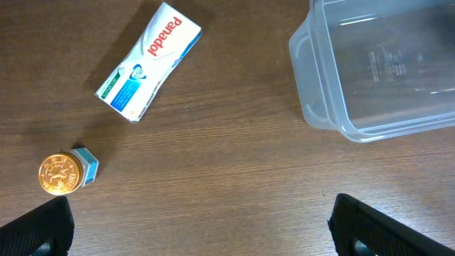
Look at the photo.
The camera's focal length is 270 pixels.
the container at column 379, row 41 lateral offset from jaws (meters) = right 0.20
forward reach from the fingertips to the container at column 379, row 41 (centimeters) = 25
